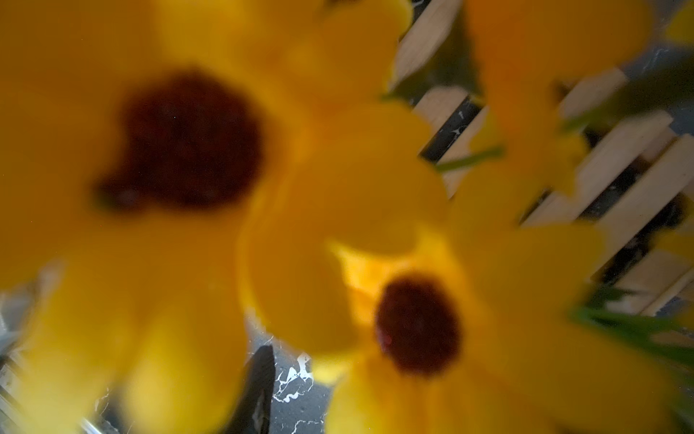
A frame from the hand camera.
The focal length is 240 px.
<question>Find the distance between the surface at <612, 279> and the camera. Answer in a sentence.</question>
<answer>That's 152 millimetres.</answer>
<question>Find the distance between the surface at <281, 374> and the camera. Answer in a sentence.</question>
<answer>That's 80 millimetres.</answer>
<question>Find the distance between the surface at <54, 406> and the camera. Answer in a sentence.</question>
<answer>That's 37 millimetres.</answer>
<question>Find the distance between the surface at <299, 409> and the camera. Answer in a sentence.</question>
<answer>That's 186 millimetres.</answer>
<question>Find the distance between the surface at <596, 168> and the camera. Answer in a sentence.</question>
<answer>That's 139 millimetres.</answer>
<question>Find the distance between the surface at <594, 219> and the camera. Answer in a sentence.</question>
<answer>That's 144 millimetres.</answer>
